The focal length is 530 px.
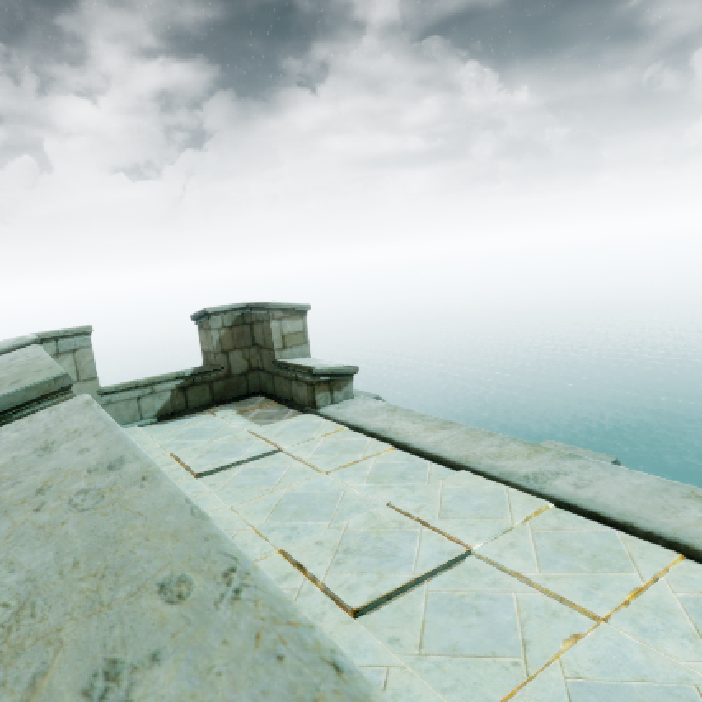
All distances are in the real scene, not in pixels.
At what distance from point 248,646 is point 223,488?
13.7 ft

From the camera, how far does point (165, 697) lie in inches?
26.2

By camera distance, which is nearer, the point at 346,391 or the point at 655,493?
the point at 655,493

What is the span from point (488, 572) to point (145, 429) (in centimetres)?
501

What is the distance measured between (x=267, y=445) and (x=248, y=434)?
1.77 feet

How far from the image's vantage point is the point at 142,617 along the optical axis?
824 mm

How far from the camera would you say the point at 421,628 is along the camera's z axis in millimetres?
2709

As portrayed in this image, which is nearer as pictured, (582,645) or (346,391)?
(582,645)

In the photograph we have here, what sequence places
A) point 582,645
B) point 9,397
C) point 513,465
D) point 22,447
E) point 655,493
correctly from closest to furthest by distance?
1. point 22,447
2. point 582,645
3. point 9,397
4. point 655,493
5. point 513,465

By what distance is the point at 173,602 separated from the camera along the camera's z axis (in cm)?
84

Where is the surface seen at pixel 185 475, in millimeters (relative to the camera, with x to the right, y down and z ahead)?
(-1598, 1213, 5017)

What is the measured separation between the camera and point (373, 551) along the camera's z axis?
339cm

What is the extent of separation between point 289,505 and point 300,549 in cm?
73

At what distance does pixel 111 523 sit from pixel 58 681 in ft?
1.41

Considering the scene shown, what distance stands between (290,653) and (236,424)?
605 cm

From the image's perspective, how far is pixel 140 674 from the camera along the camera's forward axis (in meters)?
0.71

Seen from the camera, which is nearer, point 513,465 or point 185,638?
point 185,638

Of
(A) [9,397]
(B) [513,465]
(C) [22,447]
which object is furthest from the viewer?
(B) [513,465]

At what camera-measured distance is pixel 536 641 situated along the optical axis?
2552 mm

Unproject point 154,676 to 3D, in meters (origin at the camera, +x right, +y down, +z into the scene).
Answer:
(-0.27, 0.44, 0.70)

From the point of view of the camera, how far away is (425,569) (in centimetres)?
314

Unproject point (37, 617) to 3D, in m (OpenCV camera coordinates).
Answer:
(-0.54, 0.46, 0.89)

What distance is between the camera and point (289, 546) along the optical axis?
354 cm
